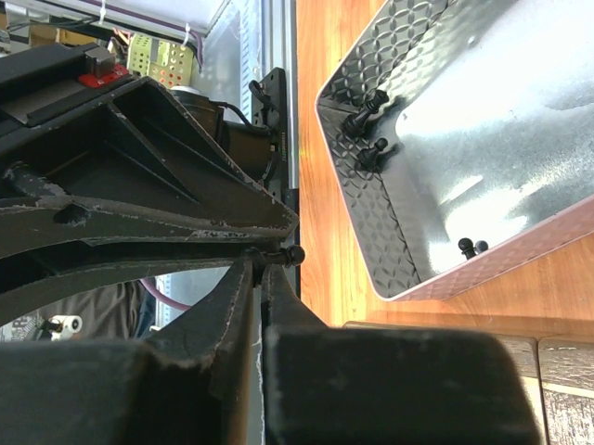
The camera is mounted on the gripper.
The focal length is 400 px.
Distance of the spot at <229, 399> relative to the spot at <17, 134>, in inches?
3.9
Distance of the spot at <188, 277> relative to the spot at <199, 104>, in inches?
15.4
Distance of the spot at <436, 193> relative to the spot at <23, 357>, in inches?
10.5
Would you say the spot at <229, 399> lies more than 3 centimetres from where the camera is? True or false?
true
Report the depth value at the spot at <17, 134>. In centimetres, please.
10.9
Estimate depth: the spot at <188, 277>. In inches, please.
27.4
